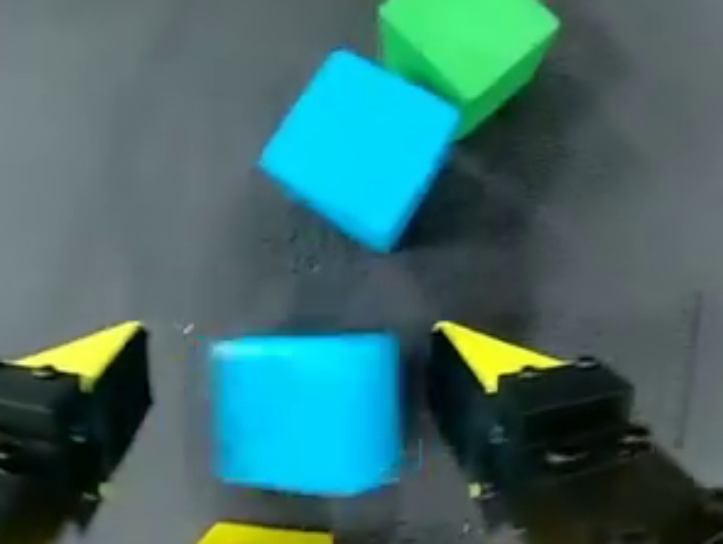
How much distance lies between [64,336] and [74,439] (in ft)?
0.239

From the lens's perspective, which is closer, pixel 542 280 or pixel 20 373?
pixel 20 373

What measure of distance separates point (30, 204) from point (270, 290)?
79mm

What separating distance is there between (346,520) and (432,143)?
94mm

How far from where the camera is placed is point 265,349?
9.9cm

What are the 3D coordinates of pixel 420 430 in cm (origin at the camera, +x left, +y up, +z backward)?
(-1.5, -4.0, -12.4)

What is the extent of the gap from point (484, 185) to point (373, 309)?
0.136 ft

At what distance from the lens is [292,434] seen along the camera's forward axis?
0.096 meters

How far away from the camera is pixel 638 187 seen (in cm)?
12.5

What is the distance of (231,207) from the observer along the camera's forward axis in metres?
0.129

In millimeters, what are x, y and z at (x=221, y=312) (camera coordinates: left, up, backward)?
(35, -11, -128)

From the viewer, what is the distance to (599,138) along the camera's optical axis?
12.6cm

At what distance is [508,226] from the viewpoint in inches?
4.97

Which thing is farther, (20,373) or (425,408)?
(425,408)

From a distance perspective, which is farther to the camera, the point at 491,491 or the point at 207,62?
the point at 207,62

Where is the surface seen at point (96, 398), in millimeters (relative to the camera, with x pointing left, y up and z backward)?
(42, -23, -77)

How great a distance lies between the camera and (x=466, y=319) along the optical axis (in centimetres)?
12.5

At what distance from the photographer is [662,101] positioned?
0.126 m

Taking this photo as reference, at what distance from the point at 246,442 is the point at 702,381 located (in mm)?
118

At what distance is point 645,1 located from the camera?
0.128m

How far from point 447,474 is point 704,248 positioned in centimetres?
9.1
